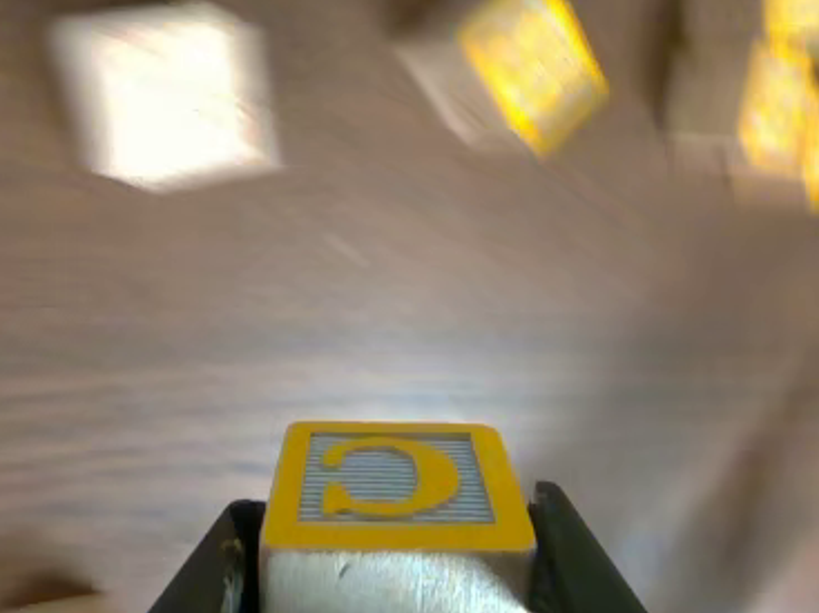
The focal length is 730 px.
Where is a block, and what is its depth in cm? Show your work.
Location: (400, 536)
Edge pixels: (262, 551), (534, 551)
Apparent span = 534 - 262 = 272 px
Physical span ≈ 2.8 cm
Depth = focal length * physical span / apparent span = 730 * 2.8 / 272 = 7.5 cm
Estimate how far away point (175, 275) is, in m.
0.181
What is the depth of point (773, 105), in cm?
23.0
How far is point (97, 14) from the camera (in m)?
0.160
